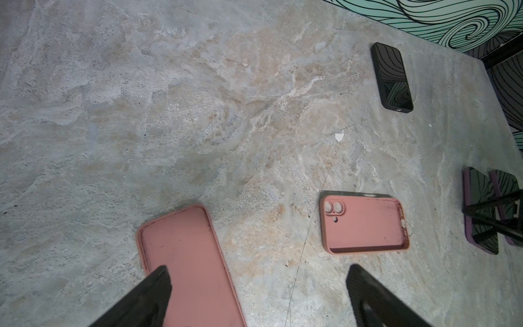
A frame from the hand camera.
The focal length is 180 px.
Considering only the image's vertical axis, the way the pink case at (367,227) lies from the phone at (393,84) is down.
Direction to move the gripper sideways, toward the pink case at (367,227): right.
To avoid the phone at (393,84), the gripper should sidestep left.
